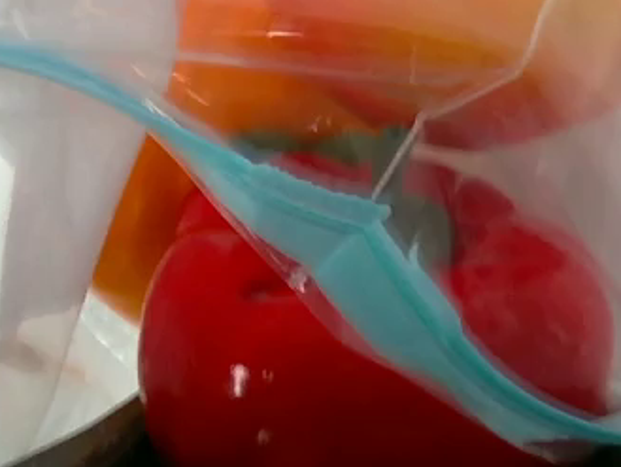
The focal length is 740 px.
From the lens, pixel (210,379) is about 97 mm away.
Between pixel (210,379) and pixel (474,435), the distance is 36 mm.
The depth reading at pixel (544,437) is 99 mm.
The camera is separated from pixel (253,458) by 95 mm.
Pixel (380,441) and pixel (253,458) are 17 mm apart.
